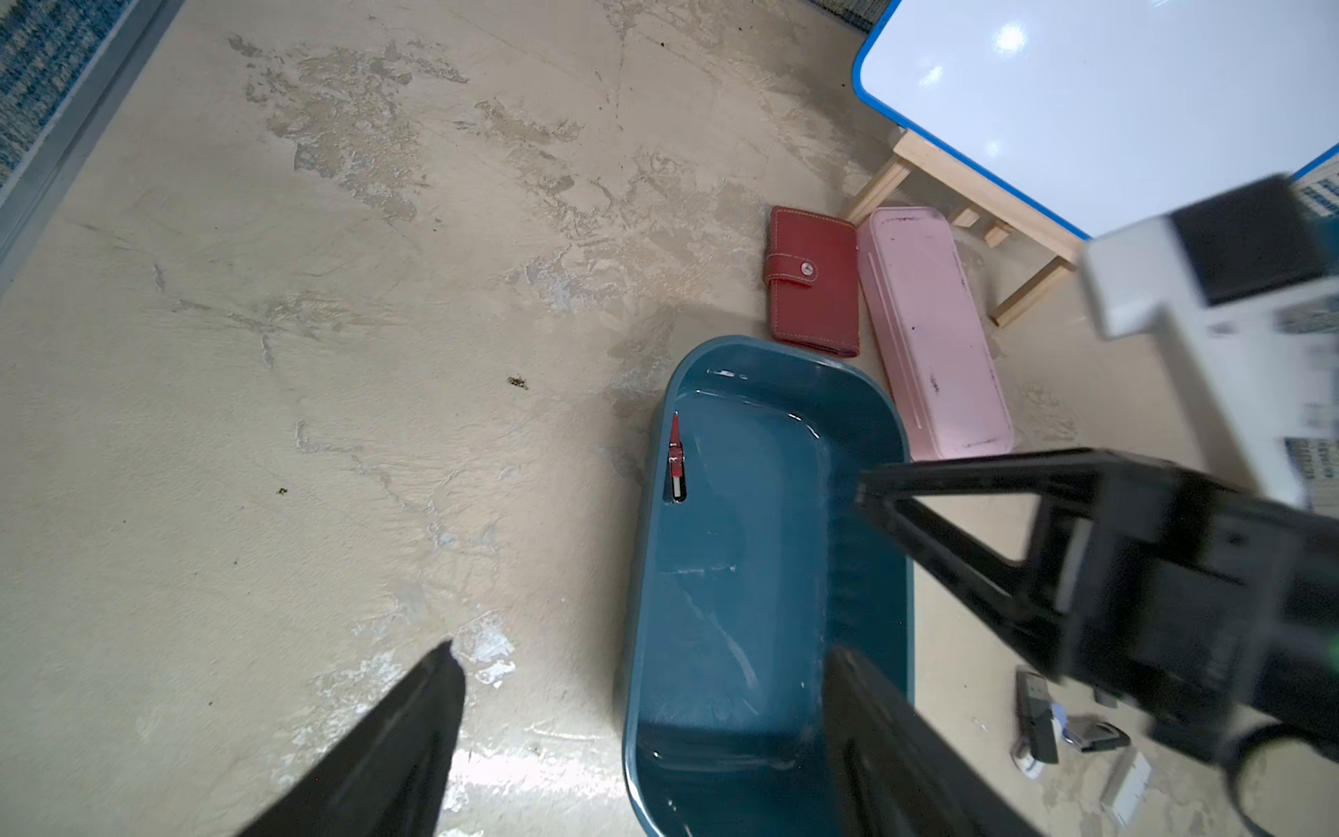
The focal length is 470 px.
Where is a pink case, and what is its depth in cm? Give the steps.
Location: (913, 280)
Endpoints: (879, 350), (979, 319)
Size in pixels = √((979 - 879)² + (350 - 319)²) = 105 px
Actual size ≈ 8.9 cm
Distance = focal length × actual size / size in pixels = 470 × 8.9 / 105 = 39.8 cm
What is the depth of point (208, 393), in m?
0.24
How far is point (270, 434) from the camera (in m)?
0.25
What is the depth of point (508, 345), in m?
0.30
